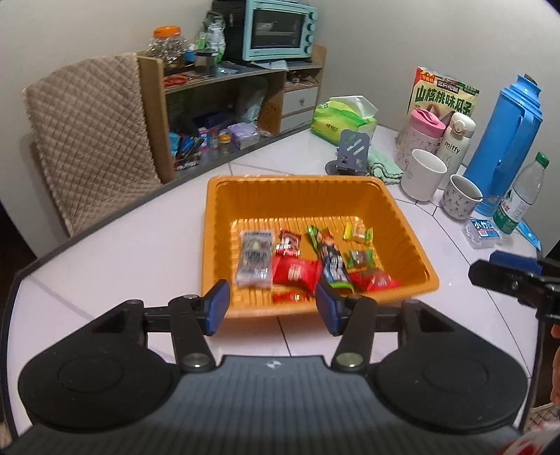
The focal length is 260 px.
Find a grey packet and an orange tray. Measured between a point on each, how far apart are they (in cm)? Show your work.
Grey packet: at (254, 258), depth ≈ 32.7 cm
Orange tray: at (403, 224), depth ≈ 33.7 cm
Offset across the image ≈ 21.0 cm
Depth offset = 33.7 - 32.7 = 1.0 cm
Distance = √(offset across the image² + depth offset²) = √(21.0² + 1.0²) = 21.0 cm
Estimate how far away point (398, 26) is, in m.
0.82
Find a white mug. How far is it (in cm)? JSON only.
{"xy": [422, 174], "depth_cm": 44.4}
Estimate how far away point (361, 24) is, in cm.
93.5
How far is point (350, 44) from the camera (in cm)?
103.6
